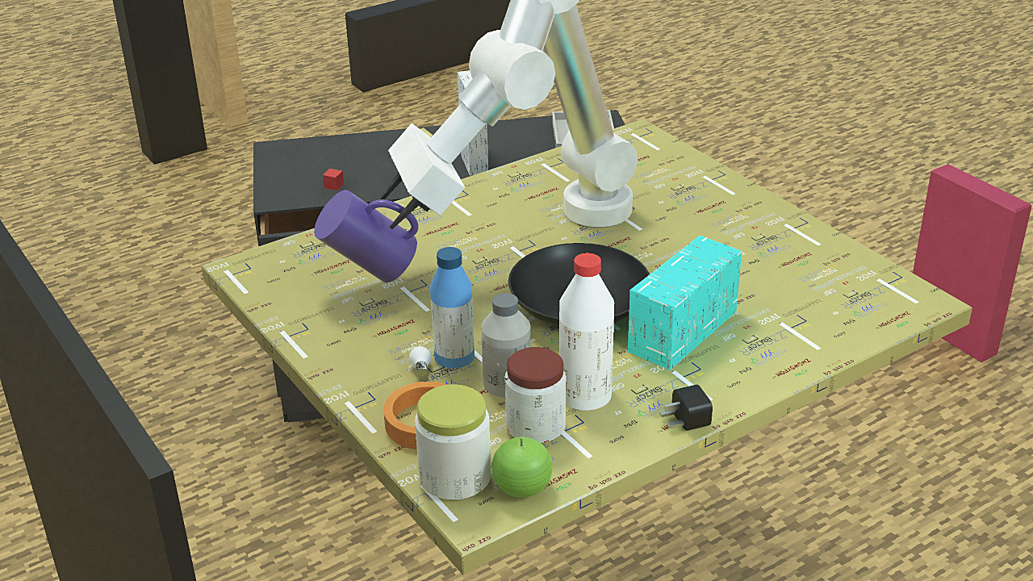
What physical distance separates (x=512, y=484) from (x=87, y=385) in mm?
455

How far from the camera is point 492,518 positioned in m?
1.40

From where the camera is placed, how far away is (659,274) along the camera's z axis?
161.3cm

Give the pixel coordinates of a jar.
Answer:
[535,394]

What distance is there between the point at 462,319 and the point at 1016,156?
8.580ft

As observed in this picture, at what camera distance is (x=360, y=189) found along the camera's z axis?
2.55m

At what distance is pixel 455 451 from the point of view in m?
1.38

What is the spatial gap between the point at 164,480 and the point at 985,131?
3.28m

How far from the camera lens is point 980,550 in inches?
95.16

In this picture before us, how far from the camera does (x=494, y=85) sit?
64.31 inches

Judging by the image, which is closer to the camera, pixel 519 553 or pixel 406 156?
pixel 406 156

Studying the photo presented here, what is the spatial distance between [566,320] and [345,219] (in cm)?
34.7

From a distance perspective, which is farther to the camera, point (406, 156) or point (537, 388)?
point (406, 156)

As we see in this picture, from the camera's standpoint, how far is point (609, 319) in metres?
1.49

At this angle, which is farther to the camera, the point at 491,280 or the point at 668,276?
the point at 491,280

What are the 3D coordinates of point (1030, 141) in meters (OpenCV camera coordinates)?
(1.484, -0.430, 3.770)

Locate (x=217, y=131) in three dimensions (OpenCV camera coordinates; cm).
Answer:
(-89.5, -47.7, 391.1)

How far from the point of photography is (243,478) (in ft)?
8.58
